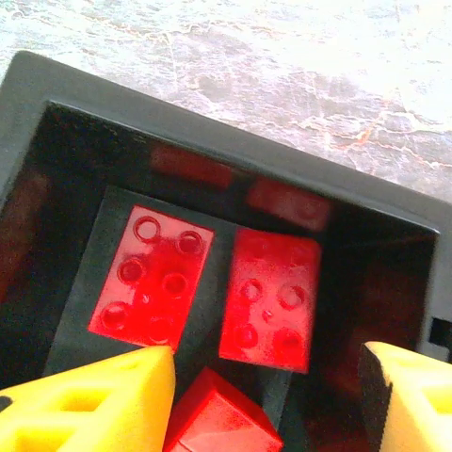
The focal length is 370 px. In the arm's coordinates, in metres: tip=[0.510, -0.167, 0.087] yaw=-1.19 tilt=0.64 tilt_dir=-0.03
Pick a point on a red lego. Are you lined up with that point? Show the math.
Red lego: at (145, 300)
Going straight down, the gripper lands at: (231, 336)
Offset right in the image ~ -0.031 m
Offset up in the image ~ 0.014 m
Image right, in the arm's axes = (cos(yaw), sin(yaw)) = (cos(-1.19), sin(-1.19)) = (0.372, -0.928)
Image up, in the arm's axes = (-sin(yaw), cos(yaw)) = (0.928, 0.372)
Move = offset right * image right + offset up * image up = -0.031 * (0.372, -0.928) + 0.014 * (0.928, 0.372) = (0.001, 0.034) m
Goal = tip + move = (0.510, -0.167) + (0.001, 0.034) = (0.511, -0.133) m
Distance to move = sqrt(0.001**2 + 0.034**2) = 0.034 m
Lined up (within 0.02 m)? 0.034 >= 0.02, so no
